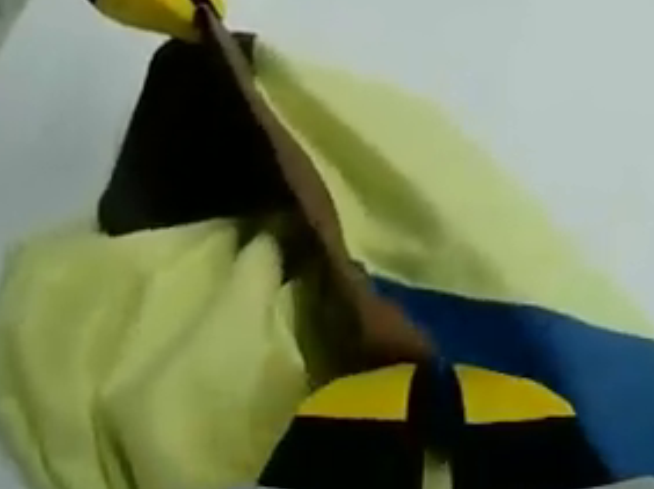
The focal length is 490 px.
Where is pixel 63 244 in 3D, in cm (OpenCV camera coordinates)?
(-10.0, 0.4, 16.7)

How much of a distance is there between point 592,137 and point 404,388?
25.5 centimetres

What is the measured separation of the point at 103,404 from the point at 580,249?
0.214 meters

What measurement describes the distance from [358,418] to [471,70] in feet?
0.966

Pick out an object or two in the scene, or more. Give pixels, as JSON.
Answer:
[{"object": "garment", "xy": [216, 316]}]

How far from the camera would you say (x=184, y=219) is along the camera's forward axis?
192 mm

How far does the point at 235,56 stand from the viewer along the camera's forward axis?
0.574 feet

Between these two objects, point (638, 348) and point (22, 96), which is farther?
point (22, 96)

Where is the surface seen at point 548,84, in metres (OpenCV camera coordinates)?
(0.160, -0.115, 0.318)

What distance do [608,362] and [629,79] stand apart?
0.317 metres

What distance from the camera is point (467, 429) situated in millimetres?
84

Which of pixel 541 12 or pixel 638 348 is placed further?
pixel 541 12

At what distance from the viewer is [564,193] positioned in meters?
0.243

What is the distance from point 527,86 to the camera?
312 millimetres

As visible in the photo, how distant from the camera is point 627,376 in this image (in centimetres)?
12.9

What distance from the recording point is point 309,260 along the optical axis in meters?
0.158

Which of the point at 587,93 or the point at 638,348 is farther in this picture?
the point at 587,93

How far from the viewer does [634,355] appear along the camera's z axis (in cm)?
13.4
